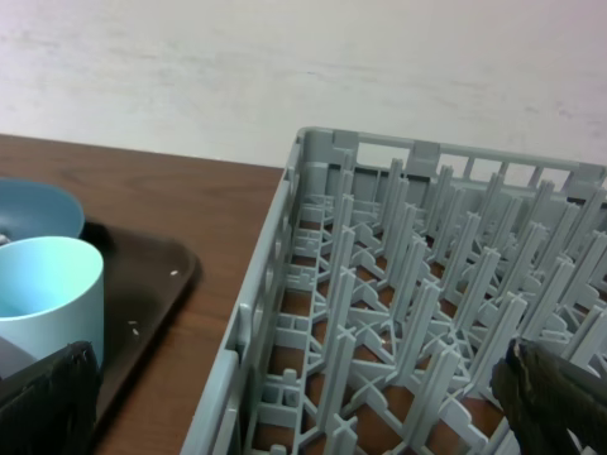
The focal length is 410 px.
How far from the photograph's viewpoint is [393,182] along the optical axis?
465mm

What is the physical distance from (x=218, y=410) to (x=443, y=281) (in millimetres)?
277

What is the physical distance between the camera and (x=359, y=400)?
267 millimetres

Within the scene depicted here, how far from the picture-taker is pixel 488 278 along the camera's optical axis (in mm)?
308

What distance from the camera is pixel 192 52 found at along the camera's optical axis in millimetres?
548

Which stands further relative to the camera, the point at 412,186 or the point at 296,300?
the point at 412,186

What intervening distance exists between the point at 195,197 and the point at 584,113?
1.748 feet

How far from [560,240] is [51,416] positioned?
448 mm

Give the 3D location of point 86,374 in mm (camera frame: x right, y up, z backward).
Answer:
(-48, -33, -90)

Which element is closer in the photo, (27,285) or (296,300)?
(27,285)

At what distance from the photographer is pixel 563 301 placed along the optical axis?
0.379 m

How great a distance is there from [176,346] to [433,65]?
466mm

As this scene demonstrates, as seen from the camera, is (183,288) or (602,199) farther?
(602,199)

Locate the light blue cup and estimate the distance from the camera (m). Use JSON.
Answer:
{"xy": [23, 303], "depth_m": 0.256}

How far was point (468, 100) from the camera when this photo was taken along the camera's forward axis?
0.561 meters

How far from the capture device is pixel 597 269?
0.423 metres

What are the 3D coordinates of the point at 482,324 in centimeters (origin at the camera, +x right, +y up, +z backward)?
(15.4, -8.4, -35.8)

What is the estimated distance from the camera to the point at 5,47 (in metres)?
0.560
